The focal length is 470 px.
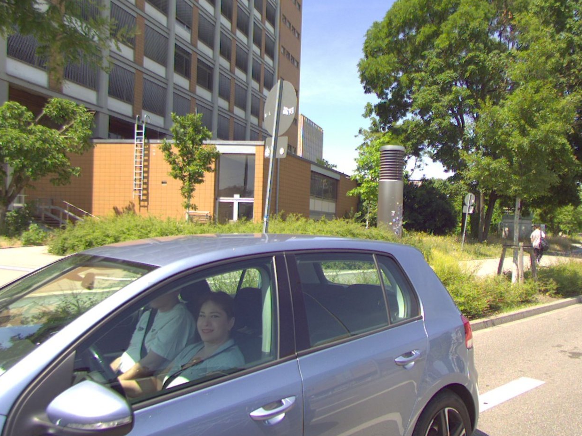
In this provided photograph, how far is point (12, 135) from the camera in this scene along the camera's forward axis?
749 inches

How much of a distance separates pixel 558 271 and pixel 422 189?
29.7 metres

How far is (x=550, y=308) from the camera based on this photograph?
30.4 feet

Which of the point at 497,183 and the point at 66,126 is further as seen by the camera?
the point at 66,126

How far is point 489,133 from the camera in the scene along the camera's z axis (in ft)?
34.8

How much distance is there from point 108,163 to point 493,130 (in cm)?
1969

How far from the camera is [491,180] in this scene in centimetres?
1085

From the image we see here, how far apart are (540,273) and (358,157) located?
11.3 m

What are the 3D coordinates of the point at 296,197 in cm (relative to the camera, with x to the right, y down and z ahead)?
(29, -112, 2620)

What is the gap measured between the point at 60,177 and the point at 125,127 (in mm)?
12565

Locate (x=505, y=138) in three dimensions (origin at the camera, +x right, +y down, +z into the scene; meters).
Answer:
(4.70, -1.67, 10.31)

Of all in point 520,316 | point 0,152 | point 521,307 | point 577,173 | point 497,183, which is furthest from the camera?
point 577,173

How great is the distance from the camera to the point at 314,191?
29432mm

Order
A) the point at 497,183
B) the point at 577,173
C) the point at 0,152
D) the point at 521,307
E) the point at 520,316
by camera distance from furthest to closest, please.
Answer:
the point at 577,173
the point at 0,152
the point at 497,183
the point at 521,307
the point at 520,316

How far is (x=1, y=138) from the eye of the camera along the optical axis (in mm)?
18960

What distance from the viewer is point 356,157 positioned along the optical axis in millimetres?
22041

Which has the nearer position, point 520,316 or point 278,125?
point 278,125

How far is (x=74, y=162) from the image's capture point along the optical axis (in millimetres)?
24914

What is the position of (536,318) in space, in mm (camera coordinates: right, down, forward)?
(4400, 1728, 8357)

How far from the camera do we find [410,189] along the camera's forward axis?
40.4 metres

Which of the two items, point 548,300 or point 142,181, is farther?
point 142,181

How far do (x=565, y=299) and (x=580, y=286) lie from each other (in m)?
1.95

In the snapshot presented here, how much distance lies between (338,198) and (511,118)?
22894 millimetres
